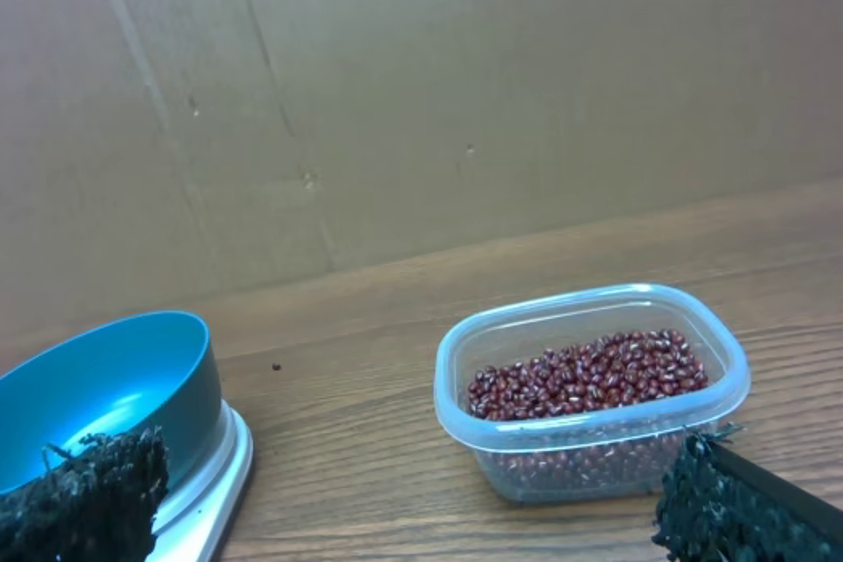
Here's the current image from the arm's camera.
Project the fingertip-to-tub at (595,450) vector onto the approach axis: how long is it in inches?
About 5 inches.
How far off are the gripper fingertips from the bowl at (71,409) in inches?
About 15 inches.
How much lateral travel brings the tool tip in line with the tub in inches?
Right 3 inches.
